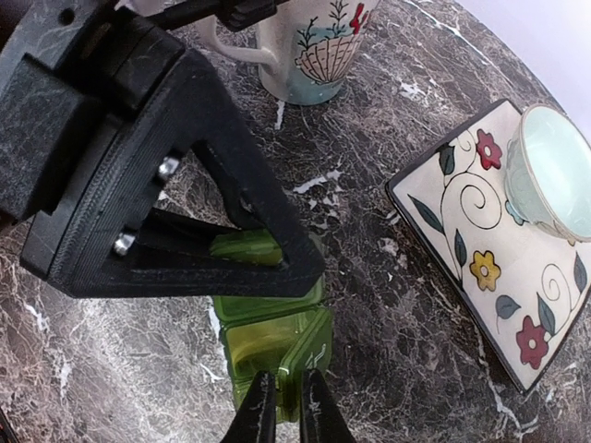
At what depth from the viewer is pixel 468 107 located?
27.4 cm

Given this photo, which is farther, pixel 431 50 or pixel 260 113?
pixel 431 50

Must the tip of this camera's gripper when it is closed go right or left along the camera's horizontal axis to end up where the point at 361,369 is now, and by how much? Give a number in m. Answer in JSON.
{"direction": "right", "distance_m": 0.049}

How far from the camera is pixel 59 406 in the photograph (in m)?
0.159

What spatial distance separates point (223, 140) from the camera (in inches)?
2.79

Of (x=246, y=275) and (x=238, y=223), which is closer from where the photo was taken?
(x=246, y=275)

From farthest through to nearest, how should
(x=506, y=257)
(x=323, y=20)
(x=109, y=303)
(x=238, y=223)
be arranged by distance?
1. (x=506, y=257)
2. (x=109, y=303)
3. (x=323, y=20)
4. (x=238, y=223)

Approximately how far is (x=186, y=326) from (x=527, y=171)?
0.253 meters

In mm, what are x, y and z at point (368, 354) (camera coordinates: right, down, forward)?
(55, 89, 195)

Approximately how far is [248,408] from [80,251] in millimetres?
55

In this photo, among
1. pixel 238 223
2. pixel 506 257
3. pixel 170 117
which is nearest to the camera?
pixel 170 117

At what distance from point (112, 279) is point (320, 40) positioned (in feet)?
0.590

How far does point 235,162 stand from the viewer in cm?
7.5

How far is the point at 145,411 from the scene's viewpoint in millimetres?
168

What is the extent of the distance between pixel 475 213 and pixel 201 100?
0.236 m

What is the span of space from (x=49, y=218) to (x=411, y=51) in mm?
352

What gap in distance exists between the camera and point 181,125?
64 millimetres

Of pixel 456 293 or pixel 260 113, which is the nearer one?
pixel 456 293

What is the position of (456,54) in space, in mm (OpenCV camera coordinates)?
(201, -198, 301)

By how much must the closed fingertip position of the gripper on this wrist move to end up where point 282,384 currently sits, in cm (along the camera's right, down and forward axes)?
(-0.2, -0.6, -1.3)

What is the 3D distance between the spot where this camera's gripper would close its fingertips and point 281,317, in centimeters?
2.5

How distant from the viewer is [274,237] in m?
0.092

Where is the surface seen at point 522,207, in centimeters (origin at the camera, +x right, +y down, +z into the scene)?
(18.5, -1.2, 20.2)

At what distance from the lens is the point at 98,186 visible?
5.9 cm

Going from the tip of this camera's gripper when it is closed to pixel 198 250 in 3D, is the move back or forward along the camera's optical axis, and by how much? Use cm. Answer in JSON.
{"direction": "forward", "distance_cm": 1.9}

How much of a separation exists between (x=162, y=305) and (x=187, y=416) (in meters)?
0.076

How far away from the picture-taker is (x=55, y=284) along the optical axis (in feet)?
0.201
